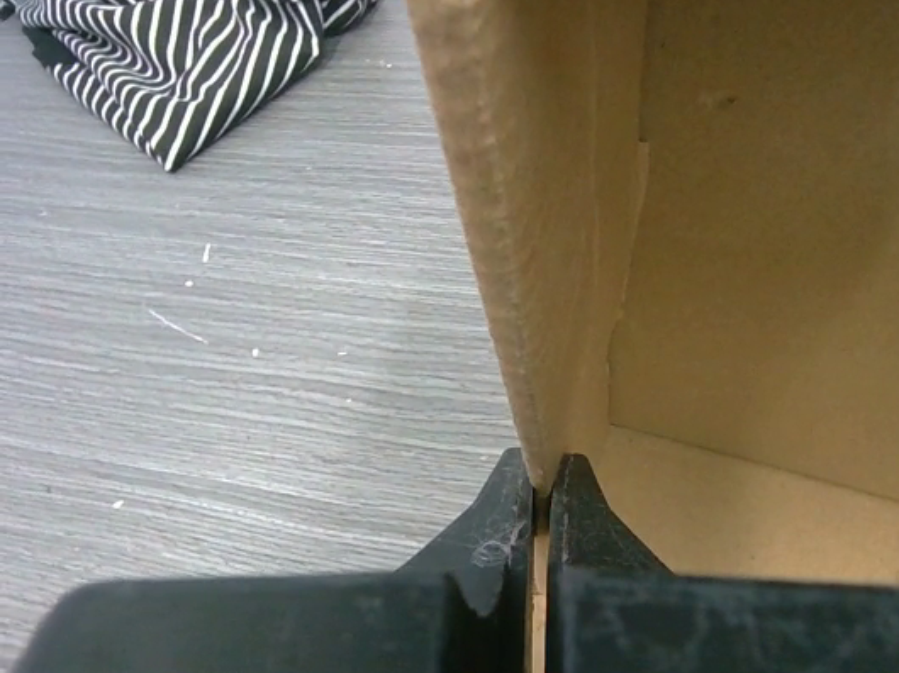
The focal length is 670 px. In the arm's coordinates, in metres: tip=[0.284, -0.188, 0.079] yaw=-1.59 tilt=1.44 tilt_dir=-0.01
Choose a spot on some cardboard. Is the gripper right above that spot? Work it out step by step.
Cardboard: pixel (774, 216)
Spot straight below the gripper: (549, 562)
Gap right in the image ~ 0.052 m
Gap up in the image ~ 0.041 m
Image right, in the arm's axes = (cos(yaw), sin(yaw)) = (cos(-1.59), sin(-1.59)) = (-0.019, -1.000)
Image up, in the arm's axes = (-sin(yaw), cos(yaw)) = (1.000, -0.019)
Move = gap right * image right + gap up * image up = 0.052 * (-0.019, -1.000) + 0.041 * (1.000, -0.019) = (0.040, -0.053) m
Target = tip + move = (0.284, -0.188) + (0.040, -0.053) = (0.324, -0.241) m
Length of the move = sqrt(0.040**2 + (-0.053)**2) = 0.066 m
Lined up (within 0.02 m)? 0.066 >= 0.02, so no
